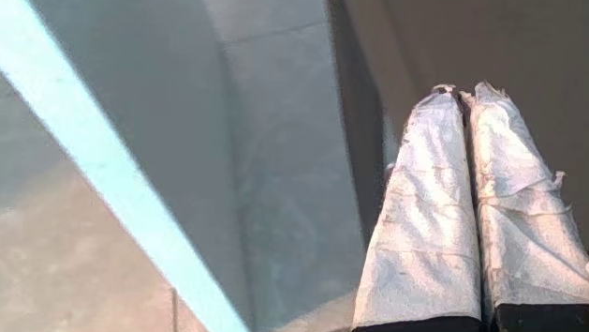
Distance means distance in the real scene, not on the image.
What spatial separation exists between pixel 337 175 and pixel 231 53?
1.245 ft

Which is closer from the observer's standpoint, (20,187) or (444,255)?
(444,255)

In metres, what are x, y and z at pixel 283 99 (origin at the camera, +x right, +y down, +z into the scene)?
(-0.016, -0.118, 1.098)

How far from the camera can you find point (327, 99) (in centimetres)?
108.1

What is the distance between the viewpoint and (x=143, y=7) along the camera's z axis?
2.230 ft

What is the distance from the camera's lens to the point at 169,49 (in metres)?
0.756

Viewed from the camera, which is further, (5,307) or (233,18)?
(233,18)

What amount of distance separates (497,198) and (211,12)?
126.2 centimetres

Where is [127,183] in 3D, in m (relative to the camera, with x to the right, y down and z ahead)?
(-0.136, 0.014, 0.542)

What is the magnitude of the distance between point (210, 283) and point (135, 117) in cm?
22.9

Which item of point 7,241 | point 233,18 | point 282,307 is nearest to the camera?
point 282,307

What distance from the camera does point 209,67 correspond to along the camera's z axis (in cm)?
103.9

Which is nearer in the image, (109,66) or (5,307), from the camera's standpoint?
(109,66)

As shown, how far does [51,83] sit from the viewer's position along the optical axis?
448mm

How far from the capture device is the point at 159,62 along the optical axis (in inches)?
27.45

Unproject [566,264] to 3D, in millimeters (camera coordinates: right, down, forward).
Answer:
(40, 15, 86)

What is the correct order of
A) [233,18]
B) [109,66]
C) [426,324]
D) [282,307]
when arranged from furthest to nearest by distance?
1. [233,18]
2. [282,307]
3. [109,66]
4. [426,324]

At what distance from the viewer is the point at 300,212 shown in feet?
3.083

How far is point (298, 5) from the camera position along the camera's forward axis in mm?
1265

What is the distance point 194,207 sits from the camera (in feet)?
2.257

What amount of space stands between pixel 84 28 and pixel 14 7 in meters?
0.087

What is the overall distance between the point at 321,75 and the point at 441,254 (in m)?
1.049

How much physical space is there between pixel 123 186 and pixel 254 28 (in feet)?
2.479
